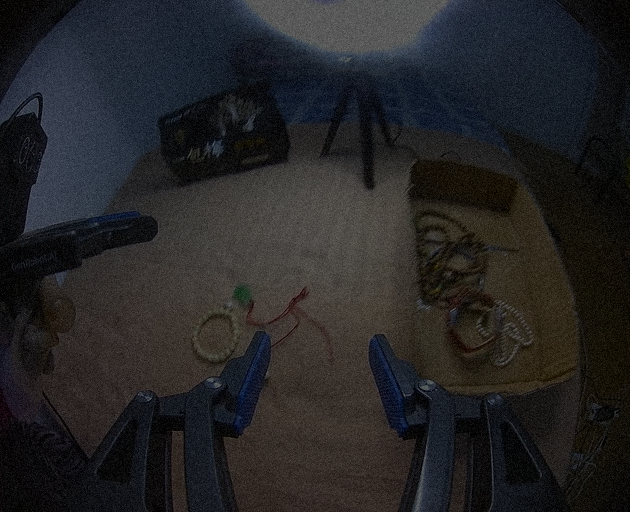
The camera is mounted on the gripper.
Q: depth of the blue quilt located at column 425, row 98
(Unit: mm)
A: about 576 millimetres
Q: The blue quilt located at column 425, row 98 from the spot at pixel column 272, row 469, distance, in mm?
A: about 936 millimetres
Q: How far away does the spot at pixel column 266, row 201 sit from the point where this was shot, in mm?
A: about 342 millimetres
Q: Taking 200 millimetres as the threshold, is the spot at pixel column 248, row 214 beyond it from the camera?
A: yes
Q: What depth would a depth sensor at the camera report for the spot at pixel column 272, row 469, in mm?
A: about 163 millimetres
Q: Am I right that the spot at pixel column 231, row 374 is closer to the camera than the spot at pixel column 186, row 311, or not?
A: yes
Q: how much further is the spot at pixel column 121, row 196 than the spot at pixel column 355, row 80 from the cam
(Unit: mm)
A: about 210 millimetres
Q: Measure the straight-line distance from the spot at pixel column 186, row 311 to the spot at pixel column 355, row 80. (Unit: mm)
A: about 374 millimetres
